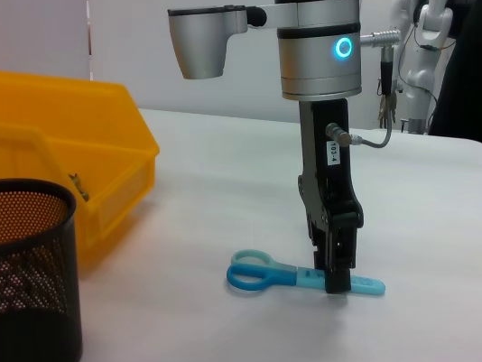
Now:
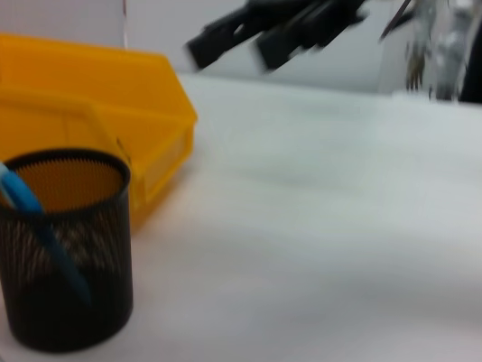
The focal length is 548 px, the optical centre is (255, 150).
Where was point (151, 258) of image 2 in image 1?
[105, 298]
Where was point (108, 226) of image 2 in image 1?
[51, 262]
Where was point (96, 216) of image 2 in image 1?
[36, 251]
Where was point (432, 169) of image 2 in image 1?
[401, 199]
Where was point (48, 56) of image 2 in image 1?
[2, 89]
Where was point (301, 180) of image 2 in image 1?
[267, 212]
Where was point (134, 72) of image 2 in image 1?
[92, 104]
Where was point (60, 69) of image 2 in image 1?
[15, 102]
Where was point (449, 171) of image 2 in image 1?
[418, 200]
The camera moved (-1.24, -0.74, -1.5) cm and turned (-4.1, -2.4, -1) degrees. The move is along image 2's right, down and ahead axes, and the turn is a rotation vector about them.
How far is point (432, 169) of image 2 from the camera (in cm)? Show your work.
Same point in image 1: (401, 199)
Lens distortion: small
With the camera's turn undone = (401, 199) rotated by (4.1, 2.4, 1) degrees = (425, 163)
Disparity in x = 425 - 432 = -7 px, too small to triangulate
Depth by eye ≈ 60.2 cm
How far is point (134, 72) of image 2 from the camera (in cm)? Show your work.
Same point in image 1: (92, 104)
Lens distortion: small
With the camera's turn undone = (92, 104) rotated by (4.1, 2.4, 1) degrees = (117, 62)
Disparity in x = 117 - 134 = -17 px
Pixels from centre = 117 - 255 = -138 px
Depth = (focal length × move right - pixels from centre × move ahead) / disparity = (548 × (-1.24) - (-138) × (-1.5)) / (-17) = (-679.52 - 207) / (-17) = -886.52 / (-17) = 52.1 cm
